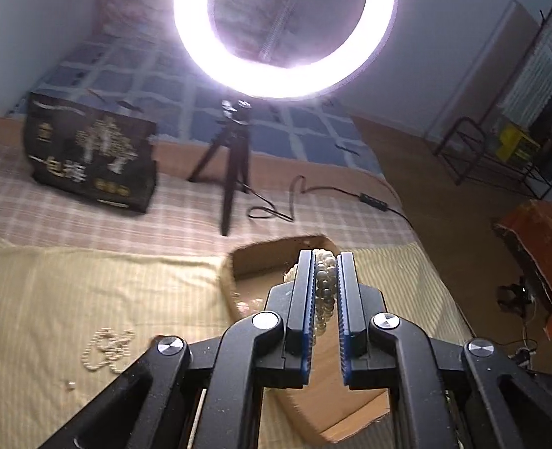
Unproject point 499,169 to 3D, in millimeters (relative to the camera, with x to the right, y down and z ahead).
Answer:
(2119, -474, 2342)

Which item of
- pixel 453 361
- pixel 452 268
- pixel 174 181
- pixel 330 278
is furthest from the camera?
pixel 452 268

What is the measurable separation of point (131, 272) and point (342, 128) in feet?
2.577

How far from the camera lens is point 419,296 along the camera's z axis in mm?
508

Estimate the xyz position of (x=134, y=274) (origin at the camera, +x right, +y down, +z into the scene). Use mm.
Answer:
(-189, 71, 378)

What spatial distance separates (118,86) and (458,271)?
1425mm

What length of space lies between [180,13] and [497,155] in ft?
7.489

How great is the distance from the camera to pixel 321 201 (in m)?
0.616

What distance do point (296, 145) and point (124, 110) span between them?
0.436m

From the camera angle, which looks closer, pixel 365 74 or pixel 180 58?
pixel 180 58

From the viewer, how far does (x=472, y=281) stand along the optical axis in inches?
45.13

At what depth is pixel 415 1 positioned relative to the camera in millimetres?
1292

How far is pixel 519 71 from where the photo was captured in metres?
1.263

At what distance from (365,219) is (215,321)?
385mm

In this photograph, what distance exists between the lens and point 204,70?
1.065 ft

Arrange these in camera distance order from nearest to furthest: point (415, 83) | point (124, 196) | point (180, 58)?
point (124, 196) < point (180, 58) < point (415, 83)

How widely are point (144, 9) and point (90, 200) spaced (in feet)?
2.589

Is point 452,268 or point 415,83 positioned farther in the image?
point 415,83

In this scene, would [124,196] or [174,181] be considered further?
[174,181]

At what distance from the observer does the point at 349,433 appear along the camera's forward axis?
0.268 meters

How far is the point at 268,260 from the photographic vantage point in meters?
0.442

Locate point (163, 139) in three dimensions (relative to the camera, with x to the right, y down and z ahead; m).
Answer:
(-0.236, -0.165, 0.587)

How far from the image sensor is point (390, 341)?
0.236 ft
